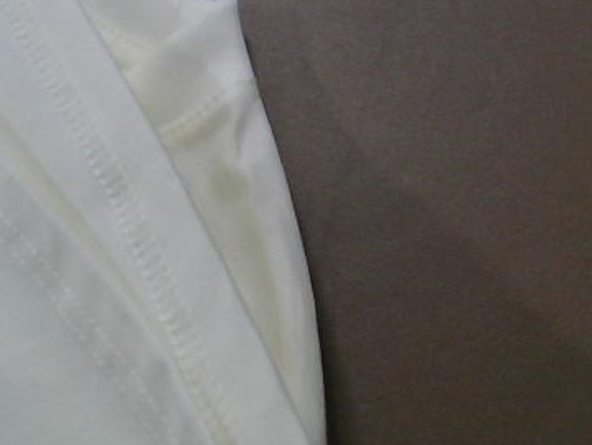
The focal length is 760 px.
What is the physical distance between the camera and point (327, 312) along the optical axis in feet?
0.65

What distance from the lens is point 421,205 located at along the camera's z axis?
197mm

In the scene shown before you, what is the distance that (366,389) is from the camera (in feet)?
0.63

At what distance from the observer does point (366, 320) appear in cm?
19.5

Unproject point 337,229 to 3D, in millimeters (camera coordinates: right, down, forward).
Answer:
(10, 2, 199)

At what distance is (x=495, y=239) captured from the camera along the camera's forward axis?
0.636 ft

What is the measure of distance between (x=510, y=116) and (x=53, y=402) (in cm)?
14.0

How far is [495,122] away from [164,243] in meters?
0.09

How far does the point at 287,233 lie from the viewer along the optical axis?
0.20m

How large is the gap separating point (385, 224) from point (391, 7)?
0.185 ft

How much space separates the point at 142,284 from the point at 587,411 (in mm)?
111

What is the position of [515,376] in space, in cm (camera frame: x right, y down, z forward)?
(5.3, 3.7, 18.9)

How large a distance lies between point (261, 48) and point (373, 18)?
0.098ft

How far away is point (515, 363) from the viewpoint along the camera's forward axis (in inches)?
7.47

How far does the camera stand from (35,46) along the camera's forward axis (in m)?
0.21

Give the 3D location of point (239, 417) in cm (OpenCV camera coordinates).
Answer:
(-1.3, 4.6, 17.6)

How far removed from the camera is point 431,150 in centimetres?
19.8

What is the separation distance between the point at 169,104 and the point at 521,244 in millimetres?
97
